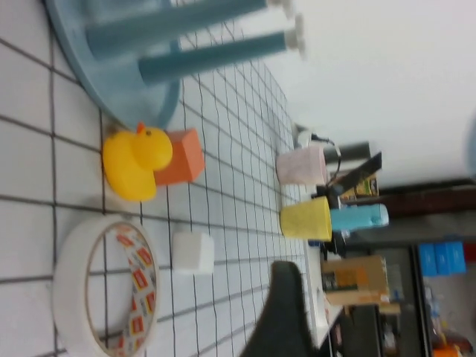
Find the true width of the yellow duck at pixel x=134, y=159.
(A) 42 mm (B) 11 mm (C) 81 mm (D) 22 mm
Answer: (A)
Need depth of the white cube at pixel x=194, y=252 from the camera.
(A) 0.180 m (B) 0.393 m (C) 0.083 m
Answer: (B)
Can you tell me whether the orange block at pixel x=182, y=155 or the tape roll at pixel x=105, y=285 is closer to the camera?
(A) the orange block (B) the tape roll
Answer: (B)
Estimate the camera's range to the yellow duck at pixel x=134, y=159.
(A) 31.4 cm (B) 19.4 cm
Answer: (A)
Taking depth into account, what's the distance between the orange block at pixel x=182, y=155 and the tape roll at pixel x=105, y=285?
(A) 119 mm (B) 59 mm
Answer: (A)
